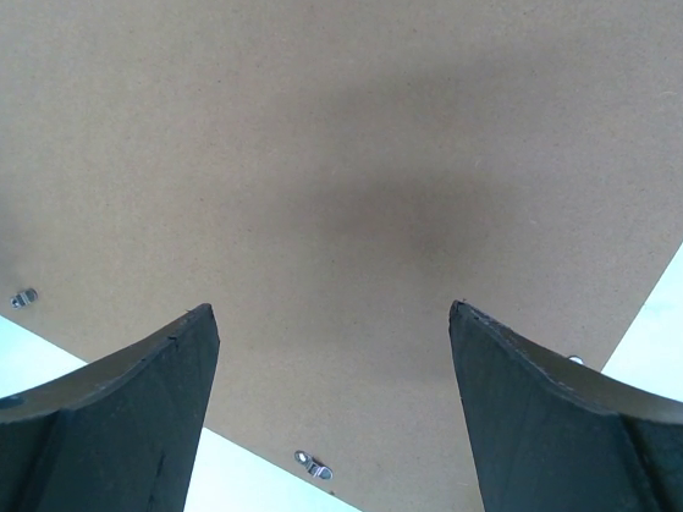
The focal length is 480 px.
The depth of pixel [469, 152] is 8 inches.
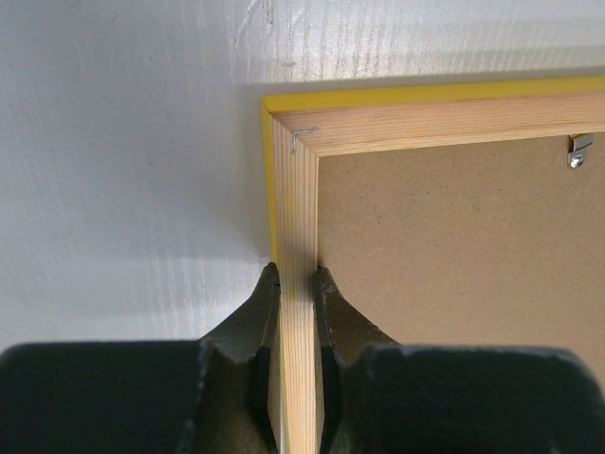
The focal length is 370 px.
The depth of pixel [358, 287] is 6 inches.
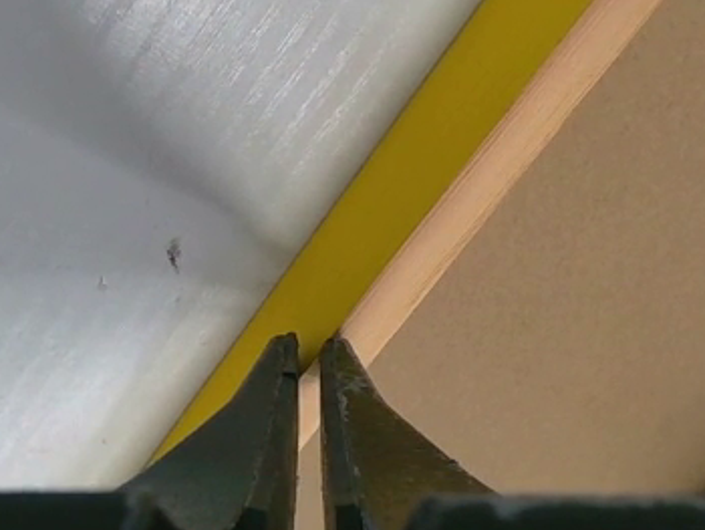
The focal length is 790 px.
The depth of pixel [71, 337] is 5 inches.
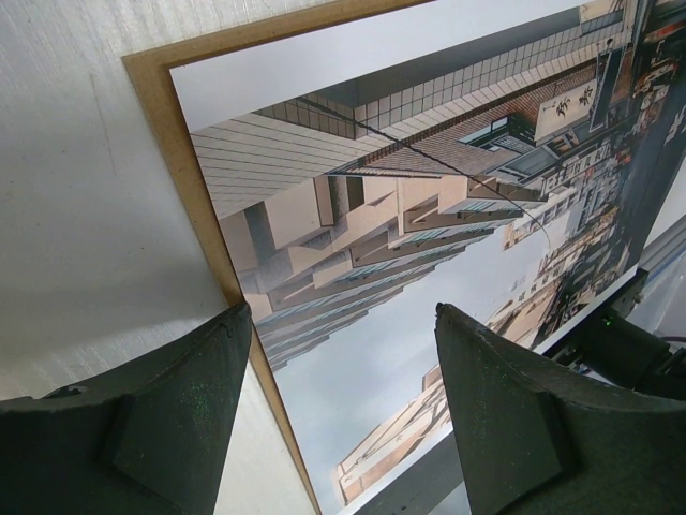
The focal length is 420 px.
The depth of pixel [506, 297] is 11 inches.
